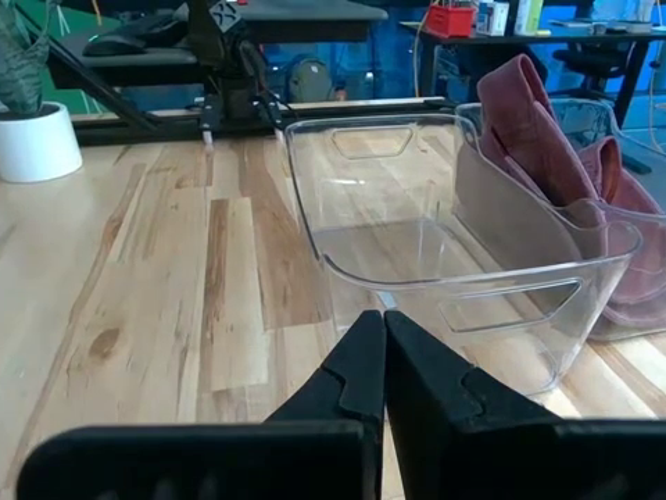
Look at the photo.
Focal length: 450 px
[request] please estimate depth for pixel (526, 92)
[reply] 322 mm
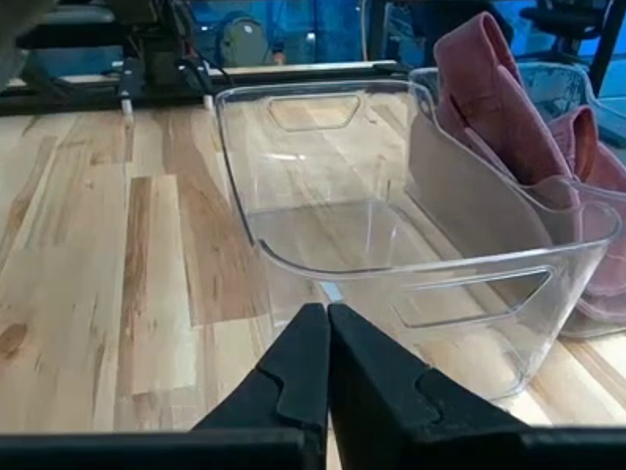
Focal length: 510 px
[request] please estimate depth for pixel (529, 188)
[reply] 308 mm
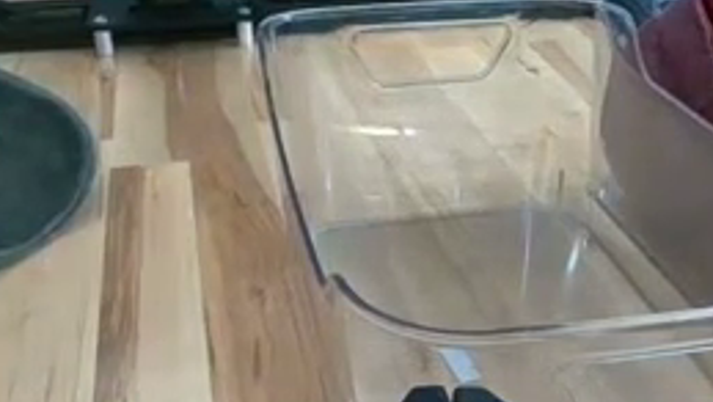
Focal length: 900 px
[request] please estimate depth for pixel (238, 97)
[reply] 606 mm
